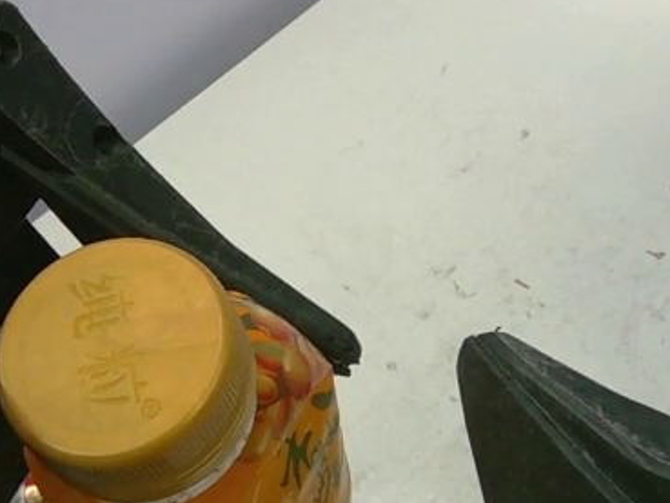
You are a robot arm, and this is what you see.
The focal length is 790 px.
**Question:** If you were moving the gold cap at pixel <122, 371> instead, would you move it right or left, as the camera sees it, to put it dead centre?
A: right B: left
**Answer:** A

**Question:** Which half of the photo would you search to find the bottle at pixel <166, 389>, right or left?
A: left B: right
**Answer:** A

